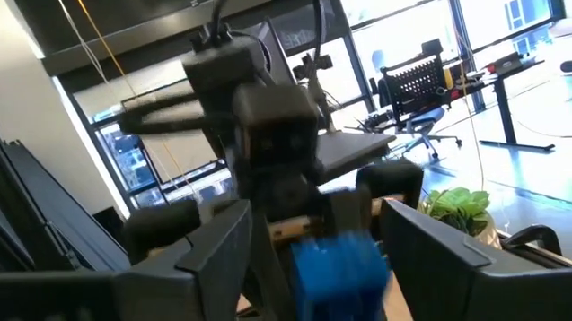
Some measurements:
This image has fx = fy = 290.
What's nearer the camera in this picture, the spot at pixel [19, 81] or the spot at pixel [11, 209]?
spot at pixel [11, 209]
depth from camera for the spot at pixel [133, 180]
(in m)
3.56
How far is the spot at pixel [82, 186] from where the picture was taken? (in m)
3.30
